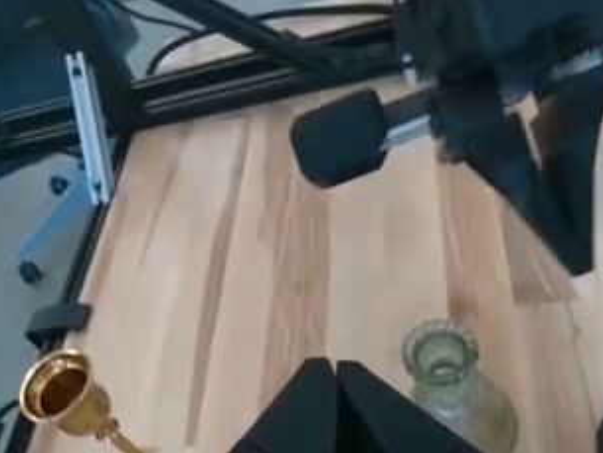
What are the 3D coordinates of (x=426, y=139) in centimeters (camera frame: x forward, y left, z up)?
(57.1, -10.8, 7.5)

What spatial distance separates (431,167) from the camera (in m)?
0.546

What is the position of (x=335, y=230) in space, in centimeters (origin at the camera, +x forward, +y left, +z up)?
(53.0, -2.7, -0.4)

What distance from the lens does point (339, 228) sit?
20.86 inches

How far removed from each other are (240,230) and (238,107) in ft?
0.590

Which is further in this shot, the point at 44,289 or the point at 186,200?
the point at 44,289

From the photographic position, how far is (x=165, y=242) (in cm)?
58.1

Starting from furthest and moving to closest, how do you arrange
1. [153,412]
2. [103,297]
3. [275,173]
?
[275,173] → [103,297] → [153,412]

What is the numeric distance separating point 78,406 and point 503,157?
19.5 centimetres

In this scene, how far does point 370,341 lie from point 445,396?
112 mm

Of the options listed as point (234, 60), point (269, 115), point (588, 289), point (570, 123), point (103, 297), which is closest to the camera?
point (570, 123)

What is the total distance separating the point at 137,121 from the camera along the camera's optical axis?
71.2 centimetres

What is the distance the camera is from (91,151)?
64.8cm

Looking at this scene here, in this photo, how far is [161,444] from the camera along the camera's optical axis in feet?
1.444

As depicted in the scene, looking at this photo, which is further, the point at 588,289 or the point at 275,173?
the point at 275,173

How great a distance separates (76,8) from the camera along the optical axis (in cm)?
61.8

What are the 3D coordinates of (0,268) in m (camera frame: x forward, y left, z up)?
(1.981, 0.952, -0.131)

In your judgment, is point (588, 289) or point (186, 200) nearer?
point (588, 289)

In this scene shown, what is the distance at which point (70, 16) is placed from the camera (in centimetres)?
62.1

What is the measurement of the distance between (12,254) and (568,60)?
2.047 m

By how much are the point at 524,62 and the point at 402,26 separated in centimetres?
43.7

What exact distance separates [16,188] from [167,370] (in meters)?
2.011

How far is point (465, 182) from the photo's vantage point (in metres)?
0.523
